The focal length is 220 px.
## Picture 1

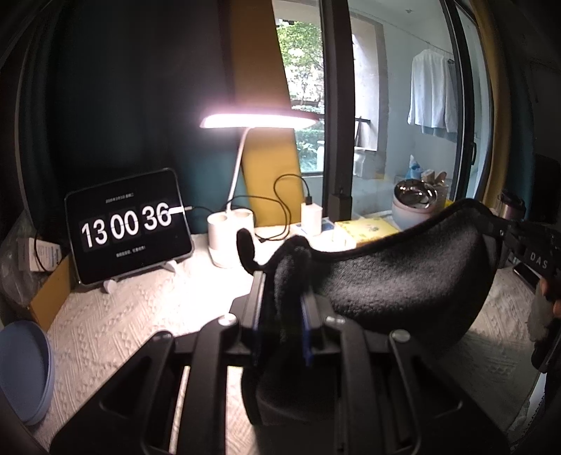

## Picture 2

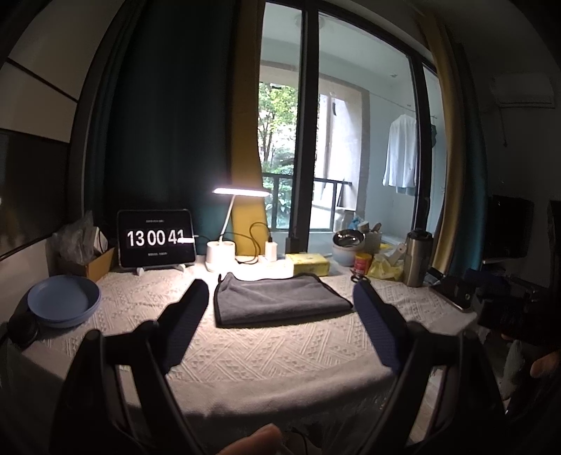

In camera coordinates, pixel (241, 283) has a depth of 53.9 centimetres.
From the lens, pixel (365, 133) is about 237.9 centimetres away.
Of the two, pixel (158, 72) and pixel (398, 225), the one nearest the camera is pixel (158, 72).
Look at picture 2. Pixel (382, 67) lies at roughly 206.8 centimetres from the camera.
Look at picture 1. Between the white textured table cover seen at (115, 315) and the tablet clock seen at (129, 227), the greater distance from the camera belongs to the tablet clock.
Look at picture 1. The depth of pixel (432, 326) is 11.3 centimetres.
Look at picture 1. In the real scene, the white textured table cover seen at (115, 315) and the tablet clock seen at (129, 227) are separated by 16.3 centimetres, point to point.
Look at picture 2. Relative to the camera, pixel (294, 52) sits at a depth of 199.3 centimetres.
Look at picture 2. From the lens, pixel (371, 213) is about 259.7 centimetres away.
